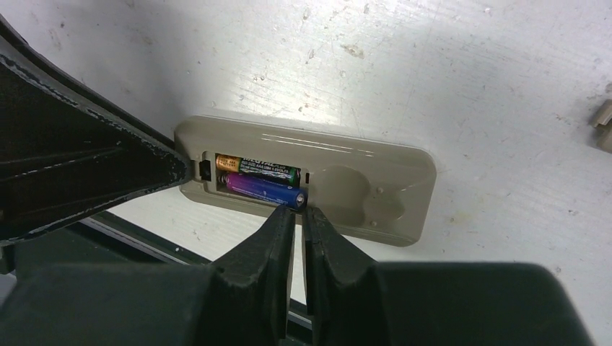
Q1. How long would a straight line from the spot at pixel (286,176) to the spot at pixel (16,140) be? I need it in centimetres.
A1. 10.2 centimeters.

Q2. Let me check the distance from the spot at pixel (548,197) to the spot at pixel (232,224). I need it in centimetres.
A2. 16.8 centimeters.

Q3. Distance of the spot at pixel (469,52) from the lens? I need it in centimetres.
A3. 12.9 centimeters.

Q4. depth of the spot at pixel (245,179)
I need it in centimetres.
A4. 15.6 centimeters.

